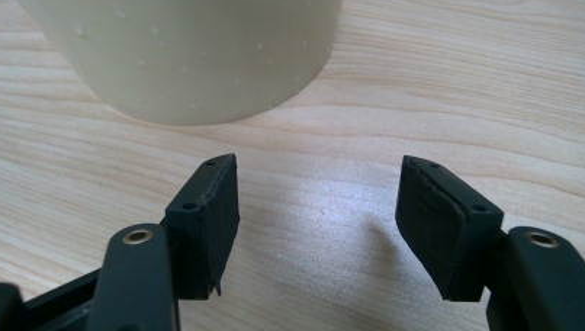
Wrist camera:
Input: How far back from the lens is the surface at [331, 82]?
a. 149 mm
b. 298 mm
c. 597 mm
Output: a
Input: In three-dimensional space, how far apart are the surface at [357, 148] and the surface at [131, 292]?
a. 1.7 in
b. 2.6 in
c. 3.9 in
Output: c
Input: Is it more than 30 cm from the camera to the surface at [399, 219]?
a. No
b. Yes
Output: a
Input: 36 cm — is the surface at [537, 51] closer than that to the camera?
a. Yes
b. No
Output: a
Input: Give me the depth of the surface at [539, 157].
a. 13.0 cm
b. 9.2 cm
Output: a
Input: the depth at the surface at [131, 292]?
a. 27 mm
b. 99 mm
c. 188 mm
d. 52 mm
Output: d
